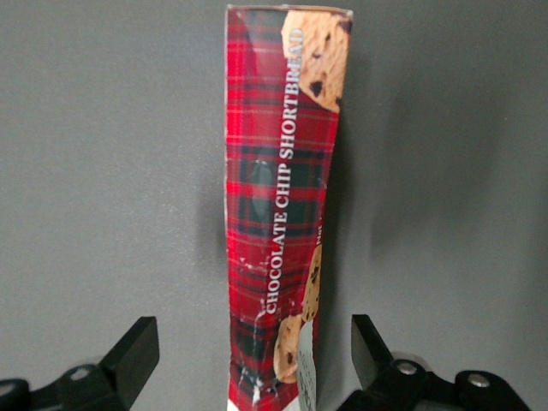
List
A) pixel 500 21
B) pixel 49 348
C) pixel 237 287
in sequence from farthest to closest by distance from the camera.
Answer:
pixel 49 348 > pixel 500 21 > pixel 237 287

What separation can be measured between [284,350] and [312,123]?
0.082 m

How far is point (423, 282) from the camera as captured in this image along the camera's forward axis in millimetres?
206

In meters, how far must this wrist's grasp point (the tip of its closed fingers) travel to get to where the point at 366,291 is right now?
0.082

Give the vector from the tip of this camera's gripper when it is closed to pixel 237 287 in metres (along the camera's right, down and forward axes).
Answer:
(-0.001, -0.025, -0.048)

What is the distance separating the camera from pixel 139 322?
139 mm

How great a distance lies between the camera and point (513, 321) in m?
0.210

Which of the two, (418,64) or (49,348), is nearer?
(418,64)

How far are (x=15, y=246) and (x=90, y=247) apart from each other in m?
0.048

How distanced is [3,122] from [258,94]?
0.592 feet

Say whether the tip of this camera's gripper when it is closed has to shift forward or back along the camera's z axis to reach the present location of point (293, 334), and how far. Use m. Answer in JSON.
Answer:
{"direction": "back", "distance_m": 0.038}

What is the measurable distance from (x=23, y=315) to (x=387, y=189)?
0.248 metres

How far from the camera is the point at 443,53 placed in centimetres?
17.9

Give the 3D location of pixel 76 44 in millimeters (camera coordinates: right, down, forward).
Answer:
(-111, -92, 184)

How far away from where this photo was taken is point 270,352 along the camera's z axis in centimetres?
11.7

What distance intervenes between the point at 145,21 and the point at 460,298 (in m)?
0.247

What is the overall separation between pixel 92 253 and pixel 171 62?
0.127m

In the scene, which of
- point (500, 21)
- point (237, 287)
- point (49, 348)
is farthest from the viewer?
point (49, 348)

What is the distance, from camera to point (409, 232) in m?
0.200

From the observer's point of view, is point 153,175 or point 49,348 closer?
point 153,175

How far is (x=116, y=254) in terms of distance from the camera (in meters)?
0.208

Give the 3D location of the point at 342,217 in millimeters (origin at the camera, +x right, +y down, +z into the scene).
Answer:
(39, 5, 199)

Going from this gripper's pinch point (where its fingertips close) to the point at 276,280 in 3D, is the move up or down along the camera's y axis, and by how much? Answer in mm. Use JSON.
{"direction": "up", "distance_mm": 29}

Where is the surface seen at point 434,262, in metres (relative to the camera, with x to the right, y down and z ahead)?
(0.097, 0.032, 0.203)

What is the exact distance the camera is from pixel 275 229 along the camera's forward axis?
10.7cm

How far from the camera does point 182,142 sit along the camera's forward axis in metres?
0.193
